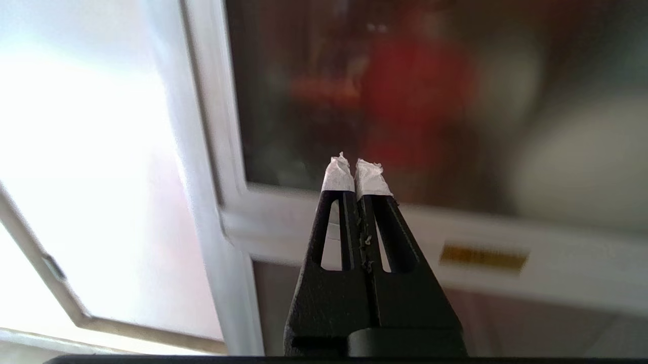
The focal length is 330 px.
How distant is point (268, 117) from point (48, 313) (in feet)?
3.84

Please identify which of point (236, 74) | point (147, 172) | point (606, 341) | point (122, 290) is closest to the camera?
point (236, 74)

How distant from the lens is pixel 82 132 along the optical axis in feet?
2.04

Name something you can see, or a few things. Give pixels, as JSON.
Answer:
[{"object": "door", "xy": [405, 90]}]

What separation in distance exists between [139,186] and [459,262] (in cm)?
63.0

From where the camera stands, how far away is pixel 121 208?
0.73 meters

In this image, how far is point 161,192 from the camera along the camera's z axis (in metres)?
0.68

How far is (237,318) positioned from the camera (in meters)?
0.50

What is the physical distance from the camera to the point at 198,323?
961 millimetres

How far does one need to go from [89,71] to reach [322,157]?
47.8 cm

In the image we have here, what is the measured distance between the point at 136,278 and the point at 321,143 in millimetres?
803

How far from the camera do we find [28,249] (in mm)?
854

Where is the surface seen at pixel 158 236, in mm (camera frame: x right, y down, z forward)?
(-388, 124, 759)

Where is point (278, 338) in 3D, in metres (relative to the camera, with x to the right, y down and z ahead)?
(-0.073, 0.249, 0.518)

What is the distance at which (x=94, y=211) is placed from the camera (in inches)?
29.35

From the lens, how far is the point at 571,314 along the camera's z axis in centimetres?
38.0

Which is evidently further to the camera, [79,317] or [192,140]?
[79,317]

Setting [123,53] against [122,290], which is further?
[122,290]
